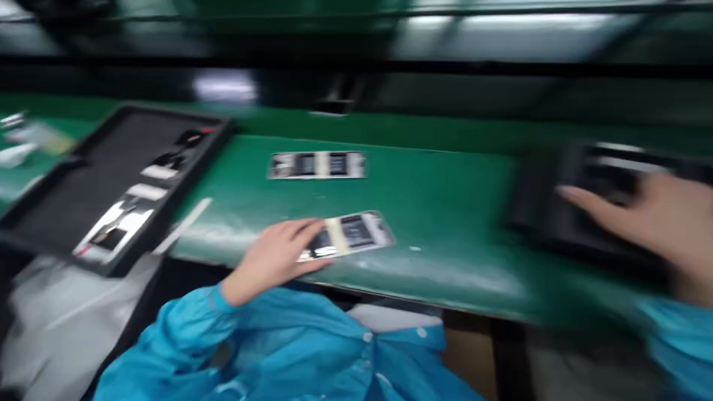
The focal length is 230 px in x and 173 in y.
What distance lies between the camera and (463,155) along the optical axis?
50.0 centimetres

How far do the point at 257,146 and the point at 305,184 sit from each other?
148 mm

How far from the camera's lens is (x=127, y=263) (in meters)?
0.289

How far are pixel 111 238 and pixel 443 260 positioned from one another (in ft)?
1.690

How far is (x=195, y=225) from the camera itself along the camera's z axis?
34.8 centimetres

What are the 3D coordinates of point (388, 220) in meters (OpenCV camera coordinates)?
(0.043, 0.043, 0.404)

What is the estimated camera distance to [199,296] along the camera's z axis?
0.900 ft

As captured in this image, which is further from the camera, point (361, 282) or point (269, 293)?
point (269, 293)

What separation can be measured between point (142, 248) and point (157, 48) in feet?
4.317

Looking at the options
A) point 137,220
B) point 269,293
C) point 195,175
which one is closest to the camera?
point 137,220

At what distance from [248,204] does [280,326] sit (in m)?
0.304

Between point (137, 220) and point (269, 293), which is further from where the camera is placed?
point (269, 293)

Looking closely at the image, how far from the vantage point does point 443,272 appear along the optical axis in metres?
0.380

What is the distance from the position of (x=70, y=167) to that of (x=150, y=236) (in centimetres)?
30.7

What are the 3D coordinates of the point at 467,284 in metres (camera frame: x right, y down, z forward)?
(0.141, 0.152, 0.383)

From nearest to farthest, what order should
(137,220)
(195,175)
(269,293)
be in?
(137,220) < (195,175) < (269,293)

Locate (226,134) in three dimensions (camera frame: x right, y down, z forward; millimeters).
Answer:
(-254, -177, 416)

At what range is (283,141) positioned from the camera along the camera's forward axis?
450mm

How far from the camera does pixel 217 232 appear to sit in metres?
0.349

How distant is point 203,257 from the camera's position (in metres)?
0.333

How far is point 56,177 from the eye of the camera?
32.6 centimetres

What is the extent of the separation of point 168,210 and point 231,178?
0.449 feet
